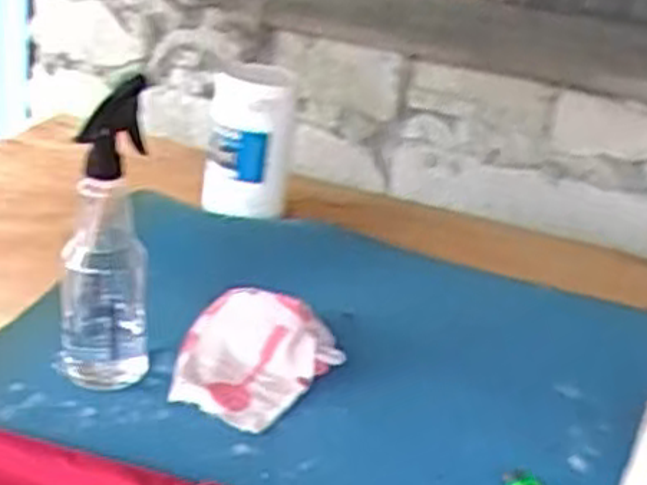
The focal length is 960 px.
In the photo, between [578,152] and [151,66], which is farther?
[151,66]

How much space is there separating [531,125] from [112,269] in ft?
2.315

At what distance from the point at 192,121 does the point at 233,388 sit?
27.10 inches

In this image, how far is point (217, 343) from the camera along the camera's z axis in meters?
0.830

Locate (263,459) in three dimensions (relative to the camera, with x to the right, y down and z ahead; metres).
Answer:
(-0.046, 0.166, 0.733)

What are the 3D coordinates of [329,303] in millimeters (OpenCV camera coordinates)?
(6, 61, 962)

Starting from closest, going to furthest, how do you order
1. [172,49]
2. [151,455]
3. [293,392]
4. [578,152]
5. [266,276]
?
[151,455] → [293,392] → [266,276] → [578,152] → [172,49]

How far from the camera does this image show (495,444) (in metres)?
0.779

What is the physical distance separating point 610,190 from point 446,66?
27.5cm

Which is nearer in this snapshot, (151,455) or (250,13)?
(151,455)

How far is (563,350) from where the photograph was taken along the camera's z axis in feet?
2.955

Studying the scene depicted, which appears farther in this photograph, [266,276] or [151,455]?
[266,276]

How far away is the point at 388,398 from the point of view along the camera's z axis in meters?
0.817

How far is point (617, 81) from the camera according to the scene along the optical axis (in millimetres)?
1310

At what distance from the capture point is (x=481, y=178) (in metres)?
1.336

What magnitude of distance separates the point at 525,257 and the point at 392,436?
54.4cm

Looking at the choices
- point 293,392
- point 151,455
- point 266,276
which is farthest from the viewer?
point 266,276

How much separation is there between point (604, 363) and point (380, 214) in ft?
1.315

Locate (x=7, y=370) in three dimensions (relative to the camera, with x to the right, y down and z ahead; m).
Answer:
(-0.264, 0.107, 0.799)

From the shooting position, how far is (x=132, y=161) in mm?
1138

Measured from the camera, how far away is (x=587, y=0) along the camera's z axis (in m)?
1.330

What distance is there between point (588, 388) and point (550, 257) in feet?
1.317

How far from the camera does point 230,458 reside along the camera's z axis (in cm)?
73.2
